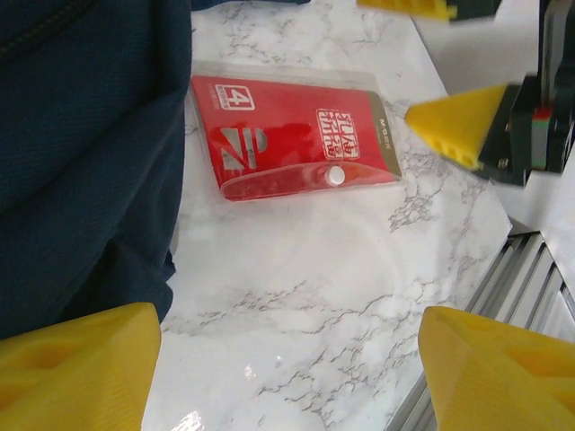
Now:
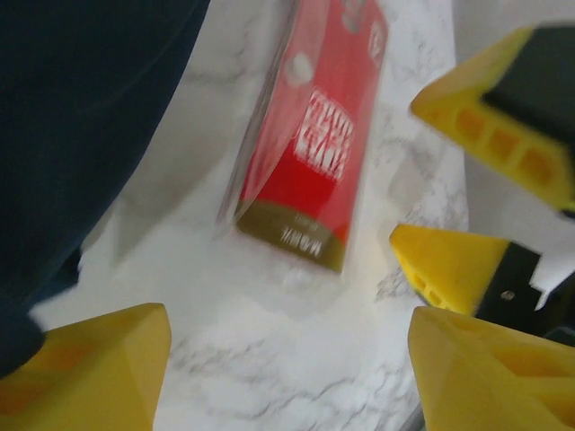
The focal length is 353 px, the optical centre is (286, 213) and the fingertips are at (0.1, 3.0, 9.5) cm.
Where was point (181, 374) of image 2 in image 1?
[254, 312]
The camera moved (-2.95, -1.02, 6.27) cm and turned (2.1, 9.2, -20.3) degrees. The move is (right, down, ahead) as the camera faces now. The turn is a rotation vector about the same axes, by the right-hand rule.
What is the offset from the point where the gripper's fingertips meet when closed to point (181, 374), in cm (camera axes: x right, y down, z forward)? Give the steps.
Match in image 1: (254, 312)
Lens distortion: small
Without the rotation = (254, 312) rotated by (-2.1, -9.2, 20.3) degrees = (159, 301)
Shift in y = 301 - 374 = -73 px
Pixels from centre = 301 - 213 = 88 px
Depth = (focal length · move down - pixels from centre · move ahead) / shift = (353 · (-1.02) - 88 · 6.27) / (-73) = (-360.06 - 551.76) / (-73) = -911.82 / (-73) = 12.5 cm
Right of the camera = (x - centre x) · depth / focal length = (181 - 286) · 12.5 / 353 = -3.7 cm
Down from the camera = (y - centre y) · depth / focal length = (374 - 213) · 12.5 / 353 = 5.7 cm
Offset = (right, down, depth) - fingertips = (-3.7, 5.7, 12.5) - (0.1, 3.0, 9.5) = (-3.8, 2.7, 3.0) cm
Is that point where the fingertips would close? no
